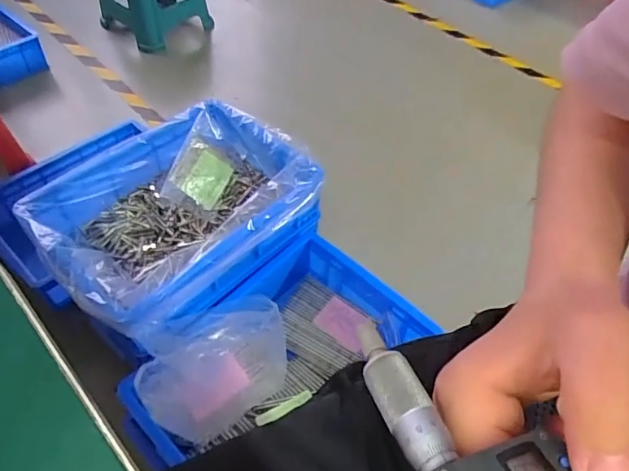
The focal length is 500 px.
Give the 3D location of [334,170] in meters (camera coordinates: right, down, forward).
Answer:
(0.073, -0.232, 1.763)

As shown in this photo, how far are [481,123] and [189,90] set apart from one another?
1.007 meters

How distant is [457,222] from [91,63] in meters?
1.412

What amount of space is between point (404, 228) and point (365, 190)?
0.261 metres

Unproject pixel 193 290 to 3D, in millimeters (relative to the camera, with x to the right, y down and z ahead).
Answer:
(-175, 80, 723)

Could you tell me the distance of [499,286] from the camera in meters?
2.052

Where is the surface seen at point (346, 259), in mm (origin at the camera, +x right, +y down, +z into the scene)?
(55, 41, 860)

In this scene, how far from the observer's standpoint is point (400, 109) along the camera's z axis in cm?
166.7

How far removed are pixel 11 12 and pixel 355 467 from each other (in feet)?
4.857

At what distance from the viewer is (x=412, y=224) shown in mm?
1975

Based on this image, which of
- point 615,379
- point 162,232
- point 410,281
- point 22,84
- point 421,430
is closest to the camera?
point 615,379

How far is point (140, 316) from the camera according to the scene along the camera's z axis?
682mm

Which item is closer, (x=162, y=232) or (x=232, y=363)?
(x=232, y=363)

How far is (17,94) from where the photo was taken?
1323 mm

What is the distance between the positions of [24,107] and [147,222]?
0.777 m

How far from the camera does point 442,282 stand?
2077mm

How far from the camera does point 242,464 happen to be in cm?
39.1

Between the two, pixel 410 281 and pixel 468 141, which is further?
pixel 410 281

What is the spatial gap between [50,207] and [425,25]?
4.512 ft

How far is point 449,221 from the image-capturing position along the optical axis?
6.547ft

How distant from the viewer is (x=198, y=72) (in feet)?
5.221

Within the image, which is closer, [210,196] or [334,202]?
[210,196]

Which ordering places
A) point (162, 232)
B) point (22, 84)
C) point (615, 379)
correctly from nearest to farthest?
point (615, 379), point (162, 232), point (22, 84)
